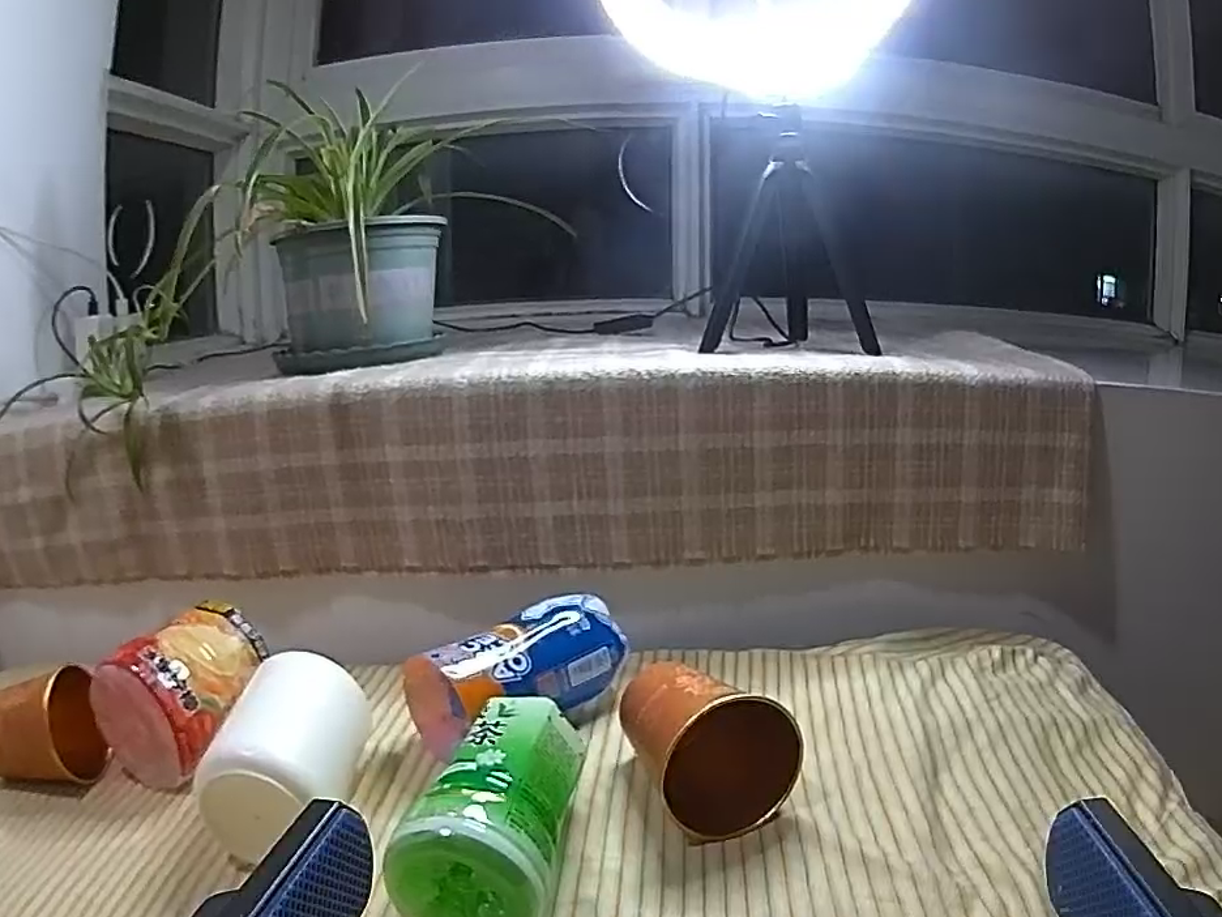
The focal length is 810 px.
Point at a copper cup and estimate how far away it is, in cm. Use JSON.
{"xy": [722, 751], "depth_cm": 38.4}
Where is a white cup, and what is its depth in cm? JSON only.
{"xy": [294, 740], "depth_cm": 31.7}
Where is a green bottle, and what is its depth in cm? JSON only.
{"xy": [475, 851], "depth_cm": 26.5}
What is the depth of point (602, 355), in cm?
54.1
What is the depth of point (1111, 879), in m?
0.086
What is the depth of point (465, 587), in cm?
52.1
